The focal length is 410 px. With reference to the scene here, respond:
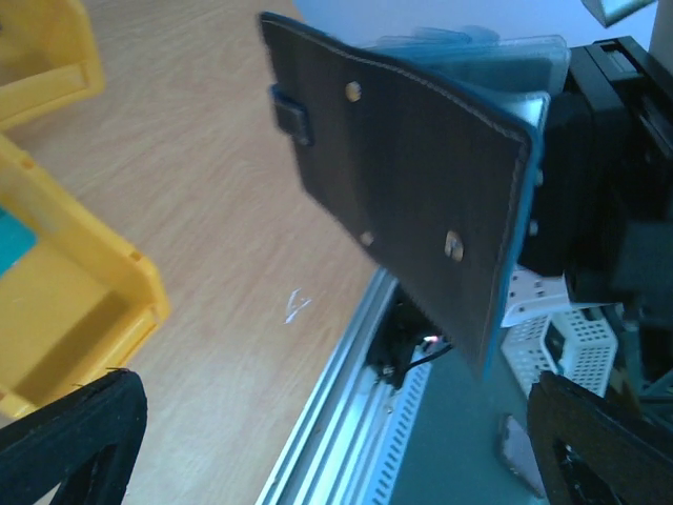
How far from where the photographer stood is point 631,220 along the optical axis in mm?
117

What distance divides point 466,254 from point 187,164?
36.7cm

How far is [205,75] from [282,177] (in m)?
0.146

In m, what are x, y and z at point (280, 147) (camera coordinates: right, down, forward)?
(-0.067, -0.130, 0.524)

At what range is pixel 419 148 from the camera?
13.0cm

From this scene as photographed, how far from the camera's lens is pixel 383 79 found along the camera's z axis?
0.429 ft

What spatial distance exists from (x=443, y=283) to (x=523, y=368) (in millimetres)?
694

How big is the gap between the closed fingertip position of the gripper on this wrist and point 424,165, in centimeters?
7.6

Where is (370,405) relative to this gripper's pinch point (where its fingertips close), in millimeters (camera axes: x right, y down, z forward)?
(47, 162, 421)

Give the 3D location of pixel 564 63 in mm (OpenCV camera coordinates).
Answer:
(75, -60, 132)

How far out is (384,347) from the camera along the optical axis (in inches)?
21.55

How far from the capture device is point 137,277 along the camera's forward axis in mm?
306

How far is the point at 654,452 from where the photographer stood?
0.060 m

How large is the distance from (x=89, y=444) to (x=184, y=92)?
44.4 centimetres

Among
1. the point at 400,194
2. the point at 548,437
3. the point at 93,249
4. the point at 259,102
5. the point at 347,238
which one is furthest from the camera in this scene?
the point at 347,238

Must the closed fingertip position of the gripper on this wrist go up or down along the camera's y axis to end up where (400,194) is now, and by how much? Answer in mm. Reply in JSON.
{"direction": "up", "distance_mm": 54}

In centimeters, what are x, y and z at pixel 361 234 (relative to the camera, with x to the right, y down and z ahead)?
(1.4, -0.7, 19.9)

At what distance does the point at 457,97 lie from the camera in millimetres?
107

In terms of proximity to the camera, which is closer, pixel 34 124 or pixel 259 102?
pixel 34 124

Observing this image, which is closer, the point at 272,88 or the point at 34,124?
the point at 272,88

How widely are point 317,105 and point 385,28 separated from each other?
1.758 ft

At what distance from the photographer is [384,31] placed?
63.0cm

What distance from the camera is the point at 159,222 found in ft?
1.291

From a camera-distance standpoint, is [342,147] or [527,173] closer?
[527,173]

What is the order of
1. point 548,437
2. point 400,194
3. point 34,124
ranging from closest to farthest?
point 548,437, point 400,194, point 34,124

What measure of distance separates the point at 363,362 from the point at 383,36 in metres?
0.489

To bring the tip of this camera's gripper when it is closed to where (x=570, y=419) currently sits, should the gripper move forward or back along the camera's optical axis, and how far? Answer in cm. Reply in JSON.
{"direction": "back", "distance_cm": 1.9}
